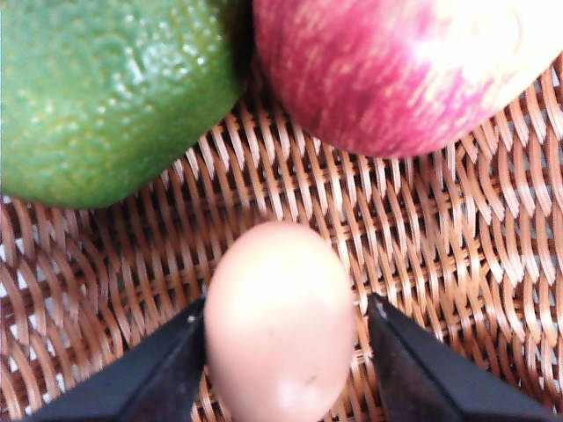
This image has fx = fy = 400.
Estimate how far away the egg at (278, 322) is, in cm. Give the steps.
True size: about 4.0 cm
Endpoints: (204, 322), (354, 322)
Size in pixels = 354 - 204 = 150 px
Depth = focal length * true size / size in pixels = 400 * 4.0 / 150 = 10.7 cm
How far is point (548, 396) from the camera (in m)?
0.129
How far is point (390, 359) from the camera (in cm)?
10.1
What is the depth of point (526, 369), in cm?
13.4
